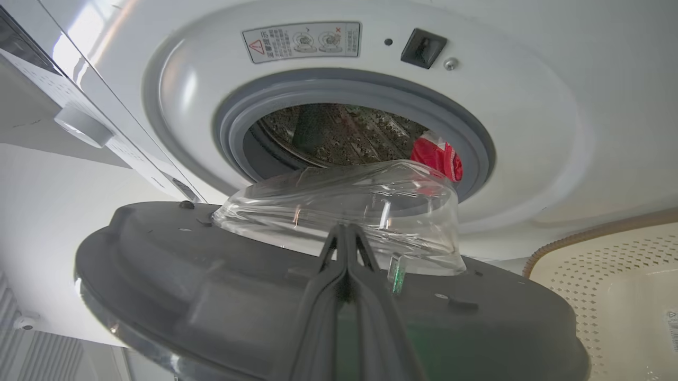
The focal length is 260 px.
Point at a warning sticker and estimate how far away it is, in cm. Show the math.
Location: (311, 38)
Edges: (300, 23), (303, 57)
Size in pixels = √((303 − 300)² + (57 − 23)²) = 34 px
Actual size ≈ 2.1 cm
Depth = focal length × actual size / size in pixels = 260 × 2.1 / 34 = 16.1 cm
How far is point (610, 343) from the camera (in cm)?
39.0
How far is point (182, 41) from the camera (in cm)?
17.4
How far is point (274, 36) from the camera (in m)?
0.170
